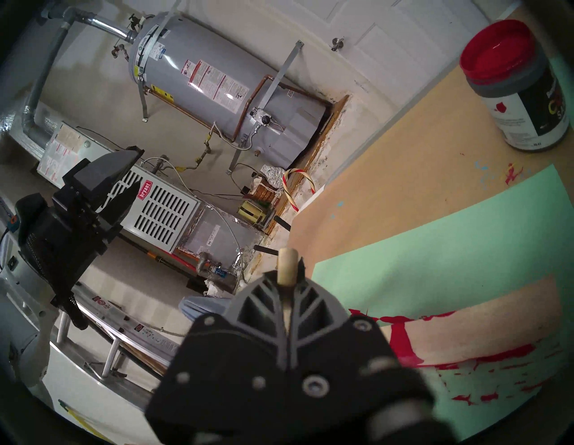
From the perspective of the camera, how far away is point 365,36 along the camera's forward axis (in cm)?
101.8

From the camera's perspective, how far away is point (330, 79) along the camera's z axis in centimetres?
144.9

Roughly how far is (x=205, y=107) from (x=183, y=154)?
1.854 feet

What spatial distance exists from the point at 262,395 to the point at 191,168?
199.2 cm

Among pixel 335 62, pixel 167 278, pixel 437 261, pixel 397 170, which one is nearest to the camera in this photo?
pixel 437 261

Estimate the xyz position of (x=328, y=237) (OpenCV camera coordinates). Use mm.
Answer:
(67, 30, 329)

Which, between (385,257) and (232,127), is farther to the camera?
(232,127)

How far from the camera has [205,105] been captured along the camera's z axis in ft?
4.776

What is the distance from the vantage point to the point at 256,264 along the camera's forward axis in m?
1.354

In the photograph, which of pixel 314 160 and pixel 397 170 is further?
pixel 314 160

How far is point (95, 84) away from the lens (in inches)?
63.53

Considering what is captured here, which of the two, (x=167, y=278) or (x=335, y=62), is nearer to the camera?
(x=335, y=62)

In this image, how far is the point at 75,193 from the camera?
0.563 feet

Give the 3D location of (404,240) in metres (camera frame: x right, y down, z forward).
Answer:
(0.115, 0.022, 0.200)

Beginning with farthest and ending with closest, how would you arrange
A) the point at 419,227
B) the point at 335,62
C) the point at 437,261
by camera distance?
the point at 335,62
the point at 419,227
the point at 437,261

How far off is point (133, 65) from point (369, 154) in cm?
185.1

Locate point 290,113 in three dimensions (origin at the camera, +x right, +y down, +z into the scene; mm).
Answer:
(41, -711, 1449)

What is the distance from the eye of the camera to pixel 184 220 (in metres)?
1.245

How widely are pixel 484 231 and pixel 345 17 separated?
4.440ft

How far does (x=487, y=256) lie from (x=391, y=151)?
0.702 feet

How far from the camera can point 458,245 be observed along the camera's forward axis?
149 mm

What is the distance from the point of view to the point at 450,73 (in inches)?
9.86

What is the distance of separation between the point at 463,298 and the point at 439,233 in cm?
6.1
